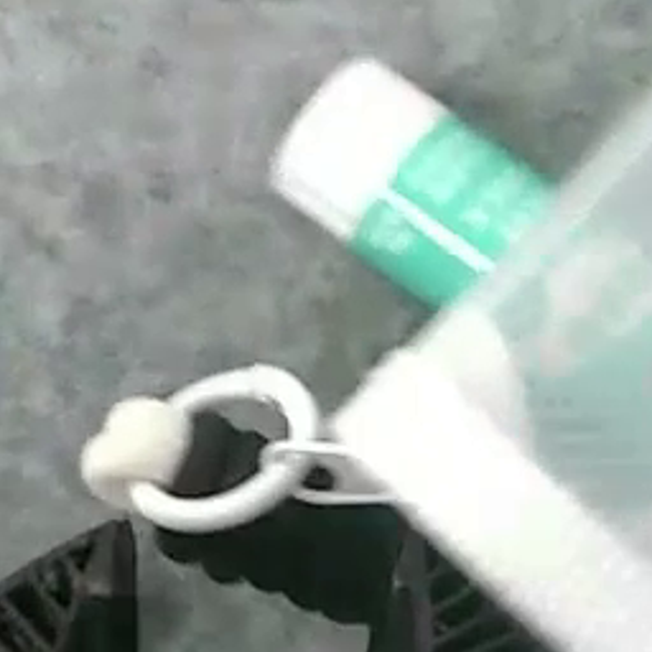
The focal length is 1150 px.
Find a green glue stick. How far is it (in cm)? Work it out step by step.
Pixel: (424, 197)
Endpoints: (301, 110), (503, 254)
Size in the image = √((503 - 301)² + (254 - 110)²) = 248 px
Actual size ≈ 3.3 cm
Distance = focal length × actual size / size in the image = 1150 × 3.3 / 248 = 15.3 cm
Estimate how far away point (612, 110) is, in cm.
15.5
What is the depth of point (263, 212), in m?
0.168
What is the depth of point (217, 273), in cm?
16.9
